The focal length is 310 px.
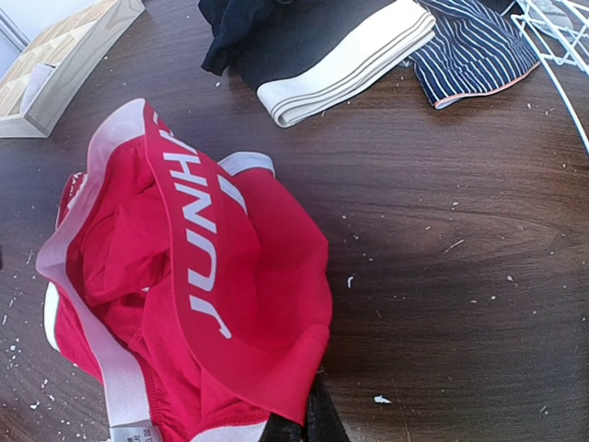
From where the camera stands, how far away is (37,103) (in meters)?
0.280

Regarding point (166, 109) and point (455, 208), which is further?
point (166, 109)

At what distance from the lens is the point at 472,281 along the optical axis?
0.154 metres

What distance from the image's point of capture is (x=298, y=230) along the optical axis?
0.162 meters

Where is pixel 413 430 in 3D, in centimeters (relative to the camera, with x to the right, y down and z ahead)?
(6.0, 11.1, 13.1)

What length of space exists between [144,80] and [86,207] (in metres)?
0.190

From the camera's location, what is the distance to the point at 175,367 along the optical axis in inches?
5.87

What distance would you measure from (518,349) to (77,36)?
639 mm

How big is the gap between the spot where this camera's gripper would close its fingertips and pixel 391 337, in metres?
0.078

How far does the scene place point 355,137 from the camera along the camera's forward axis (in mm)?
205

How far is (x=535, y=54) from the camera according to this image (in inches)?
7.02

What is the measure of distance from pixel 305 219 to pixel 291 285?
0.130 ft

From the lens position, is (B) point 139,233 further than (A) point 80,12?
No

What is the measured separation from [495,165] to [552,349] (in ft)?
0.399

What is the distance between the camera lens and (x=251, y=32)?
22.9 centimetres

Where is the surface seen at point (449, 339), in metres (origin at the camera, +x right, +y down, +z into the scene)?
(0.081, 0.065, 0.146)

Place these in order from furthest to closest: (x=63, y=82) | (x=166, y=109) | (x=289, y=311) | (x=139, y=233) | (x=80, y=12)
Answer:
(x=80, y=12) → (x=63, y=82) → (x=166, y=109) → (x=139, y=233) → (x=289, y=311)

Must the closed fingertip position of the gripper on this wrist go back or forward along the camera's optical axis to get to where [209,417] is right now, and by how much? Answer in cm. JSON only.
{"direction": "forward", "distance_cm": 3.5}

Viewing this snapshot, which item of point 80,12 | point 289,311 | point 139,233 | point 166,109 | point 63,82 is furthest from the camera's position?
point 80,12

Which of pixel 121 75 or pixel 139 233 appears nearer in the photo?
pixel 139 233

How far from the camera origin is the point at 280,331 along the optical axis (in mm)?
123

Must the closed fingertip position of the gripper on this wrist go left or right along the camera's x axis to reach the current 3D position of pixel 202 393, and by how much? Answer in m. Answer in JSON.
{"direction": "left", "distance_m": 0.051}

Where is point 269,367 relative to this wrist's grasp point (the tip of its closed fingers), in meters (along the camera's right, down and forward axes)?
(-0.012, -0.005, 0.004)

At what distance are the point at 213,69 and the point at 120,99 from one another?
0.146m

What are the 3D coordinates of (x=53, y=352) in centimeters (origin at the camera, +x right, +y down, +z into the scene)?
(-20.7, 11.3, 19.1)

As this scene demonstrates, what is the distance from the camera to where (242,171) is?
189 millimetres

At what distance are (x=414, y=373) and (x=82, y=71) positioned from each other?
50.3 centimetres
